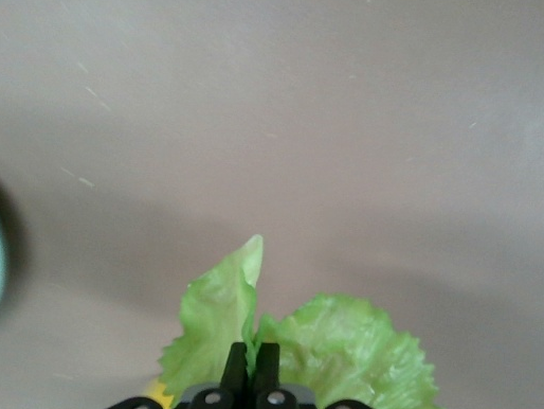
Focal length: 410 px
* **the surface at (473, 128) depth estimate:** 12.7 inches.
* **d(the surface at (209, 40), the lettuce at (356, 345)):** 10.4 inches.
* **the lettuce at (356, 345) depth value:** 6.6 inches.
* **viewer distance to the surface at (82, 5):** 13.2 inches.
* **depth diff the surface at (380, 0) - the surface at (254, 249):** 5.5 inches.
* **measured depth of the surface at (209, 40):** 13.0 inches.
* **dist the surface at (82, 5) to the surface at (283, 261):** 10.5 inches.
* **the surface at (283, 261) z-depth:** 14.2 inches.
